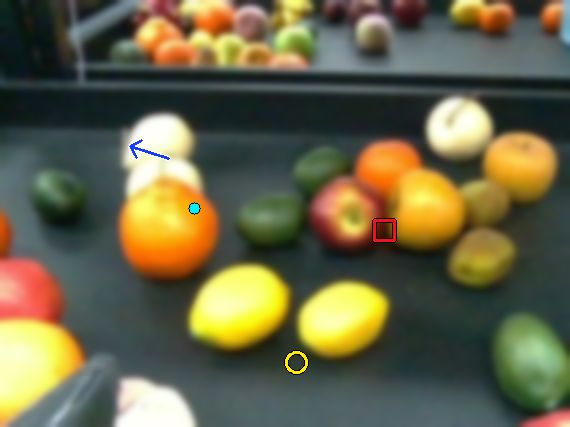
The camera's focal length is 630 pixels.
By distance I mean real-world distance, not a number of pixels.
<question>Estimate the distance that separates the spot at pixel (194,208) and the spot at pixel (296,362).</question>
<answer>19.3 cm.</answer>
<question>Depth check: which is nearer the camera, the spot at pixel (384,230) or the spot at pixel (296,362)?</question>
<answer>The spot at pixel (296,362).</answer>
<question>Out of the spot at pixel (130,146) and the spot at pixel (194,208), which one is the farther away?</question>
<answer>The spot at pixel (130,146).</answer>
